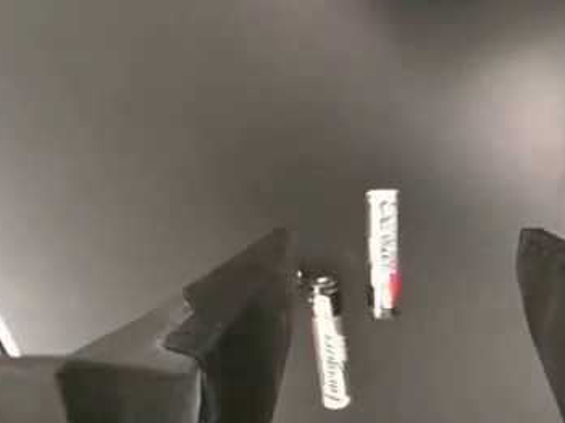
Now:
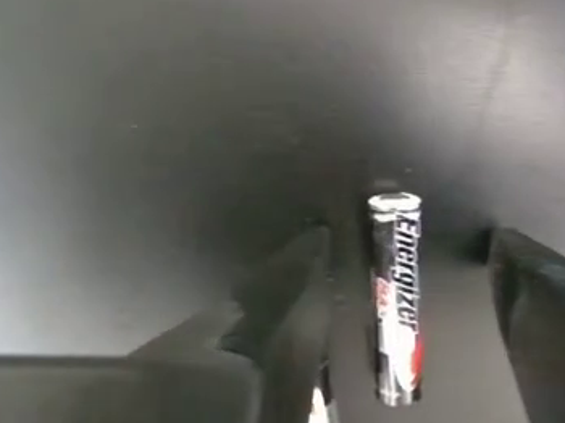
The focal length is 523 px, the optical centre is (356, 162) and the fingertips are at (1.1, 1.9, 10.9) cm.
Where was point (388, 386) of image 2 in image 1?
[374, 306]
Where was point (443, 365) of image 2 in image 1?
[421, 295]
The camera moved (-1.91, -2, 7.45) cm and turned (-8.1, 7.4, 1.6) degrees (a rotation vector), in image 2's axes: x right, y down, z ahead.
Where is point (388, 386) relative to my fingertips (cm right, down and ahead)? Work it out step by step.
Match in image 1: (374, 306)
Lens distortion: small
With the camera's turn undone = (374, 306) rotated by (8.1, -7.4, -1.6) degrees = (310, 230)
Disparity in y = 230 - 386 = -156 px
Pixels from centre = 230 - 162 = 68 px
Depth = (focal length * move down - pixels from centre * move ahead) / disparity = (523 * (-2) - 68 * 7.45) / (-156) = (-1046 - 506.6) / (-156) = -1552.6 / (-156) = 10.0 cm
Right of the camera = (x - centre x) * depth / focal length = (388 - 356) * 10.0 / 523 = 0.6 cm
Down from the camera = (y - centre y) * depth / focal length = (386 - 162) * 10.0 / 523 = 4.3 cm
Offset = (right, down, depth) - fingertips = (0.6, 4.3, 10.0) - (1.1, 1.9, 10.9) = (-0.5, 2.4, -0.9) cm
Between the fingers? no
